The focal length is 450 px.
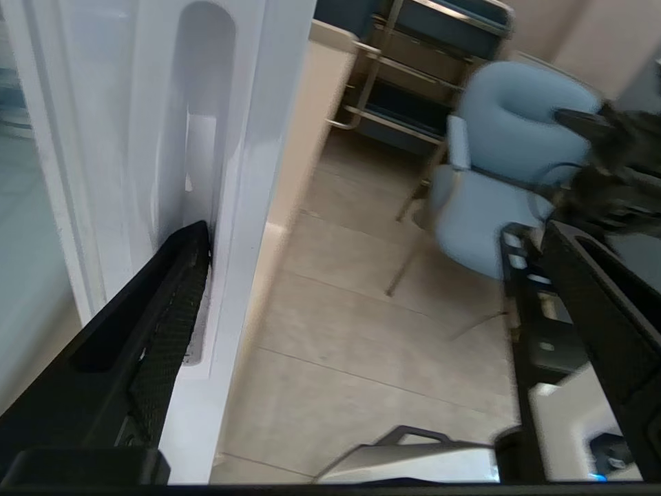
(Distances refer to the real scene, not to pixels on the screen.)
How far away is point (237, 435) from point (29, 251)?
3.245 ft

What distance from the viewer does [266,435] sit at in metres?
1.238

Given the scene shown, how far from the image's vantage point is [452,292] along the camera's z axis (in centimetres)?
186.7

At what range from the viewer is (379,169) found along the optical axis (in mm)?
2247

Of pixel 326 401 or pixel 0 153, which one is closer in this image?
pixel 0 153

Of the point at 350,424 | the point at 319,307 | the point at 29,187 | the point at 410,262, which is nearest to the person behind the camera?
the point at 29,187

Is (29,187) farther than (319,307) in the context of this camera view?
No

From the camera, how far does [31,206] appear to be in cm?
36.8

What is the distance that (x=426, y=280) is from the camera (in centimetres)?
186.0

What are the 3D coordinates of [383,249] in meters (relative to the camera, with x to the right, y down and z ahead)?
(0.223, 0.003, 1.886)

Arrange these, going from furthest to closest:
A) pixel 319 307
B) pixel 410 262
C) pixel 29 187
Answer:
pixel 410 262 → pixel 319 307 → pixel 29 187

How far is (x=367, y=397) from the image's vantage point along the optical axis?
1424 mm

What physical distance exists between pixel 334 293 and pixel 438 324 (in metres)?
0.430

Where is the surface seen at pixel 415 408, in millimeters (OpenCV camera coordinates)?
(279, 521, 1455)

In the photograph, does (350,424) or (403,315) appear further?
(403,315)

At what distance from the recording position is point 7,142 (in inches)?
15.82

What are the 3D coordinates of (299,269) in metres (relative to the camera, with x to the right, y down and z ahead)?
(-0.114, 0.077, 1.671)

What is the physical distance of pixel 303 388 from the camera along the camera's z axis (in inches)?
53.86

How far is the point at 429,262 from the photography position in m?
1.936

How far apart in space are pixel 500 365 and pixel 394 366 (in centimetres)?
46.7

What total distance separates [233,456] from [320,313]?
1.846 ft

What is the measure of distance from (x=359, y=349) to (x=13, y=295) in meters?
1.293

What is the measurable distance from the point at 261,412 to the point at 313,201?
936 millimetres
